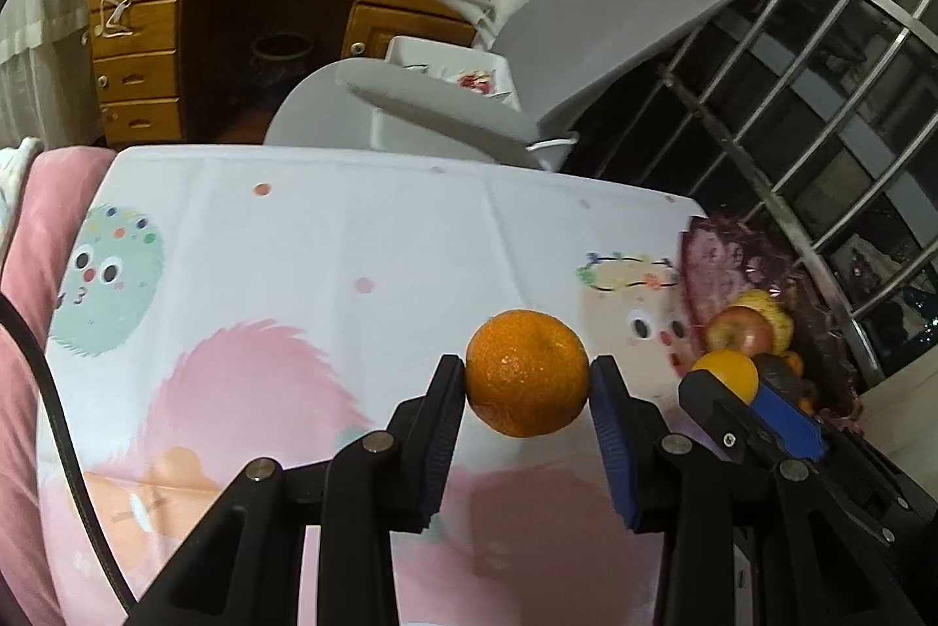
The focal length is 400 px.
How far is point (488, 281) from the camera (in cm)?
28.6
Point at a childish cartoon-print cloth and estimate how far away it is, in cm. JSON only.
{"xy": [248, 302], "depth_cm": 20.0}
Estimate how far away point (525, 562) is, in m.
0.176
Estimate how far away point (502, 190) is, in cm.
35.4
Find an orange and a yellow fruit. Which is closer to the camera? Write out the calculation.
Orange: at (524, 361), depth ~ 10.9 cm
Yellow fruit: at (732, 367), depth ~ 15.3 cm
Depths: 10.9 < 15.3
Answer: orange
